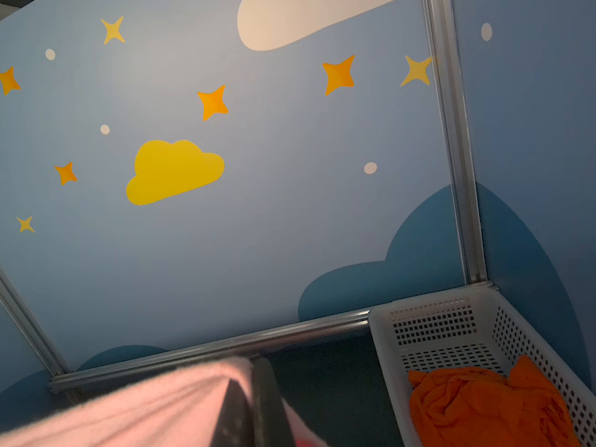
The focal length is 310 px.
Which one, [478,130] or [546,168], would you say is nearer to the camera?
[546,168]

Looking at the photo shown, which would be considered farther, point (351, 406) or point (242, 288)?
point (242, 288)

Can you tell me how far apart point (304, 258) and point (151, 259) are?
37.9 centimetres

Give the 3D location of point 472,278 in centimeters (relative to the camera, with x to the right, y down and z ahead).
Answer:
(37.1, 11.1, 76.4)

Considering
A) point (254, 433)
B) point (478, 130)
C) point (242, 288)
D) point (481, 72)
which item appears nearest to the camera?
point (254, 433)

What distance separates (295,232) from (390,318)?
0.281 metres

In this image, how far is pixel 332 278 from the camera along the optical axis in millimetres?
759

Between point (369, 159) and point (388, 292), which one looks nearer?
point (369, 159)

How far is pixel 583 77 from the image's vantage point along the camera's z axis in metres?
0.391

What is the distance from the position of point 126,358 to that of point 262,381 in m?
0.961

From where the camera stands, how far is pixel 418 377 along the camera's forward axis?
0.693 m

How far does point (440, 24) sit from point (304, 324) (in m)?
0.641

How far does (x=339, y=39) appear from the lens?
56.6 cm

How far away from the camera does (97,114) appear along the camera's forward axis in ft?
1.927

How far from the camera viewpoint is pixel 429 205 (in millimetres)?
699

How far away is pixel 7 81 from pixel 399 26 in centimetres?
79.4

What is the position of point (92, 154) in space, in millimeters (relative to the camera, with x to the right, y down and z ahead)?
(-464, -146, 619)

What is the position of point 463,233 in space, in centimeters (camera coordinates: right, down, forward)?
(33.5, 1.8, 72.3)

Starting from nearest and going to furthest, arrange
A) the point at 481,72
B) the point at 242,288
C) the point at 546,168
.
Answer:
the point at 546,168 → the point at 481,72 → the point at 242,288

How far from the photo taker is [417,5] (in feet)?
1.829

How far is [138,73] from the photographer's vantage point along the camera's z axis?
564 millimetres

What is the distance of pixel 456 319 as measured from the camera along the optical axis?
757 millimetres

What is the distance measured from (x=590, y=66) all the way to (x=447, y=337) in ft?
1.818
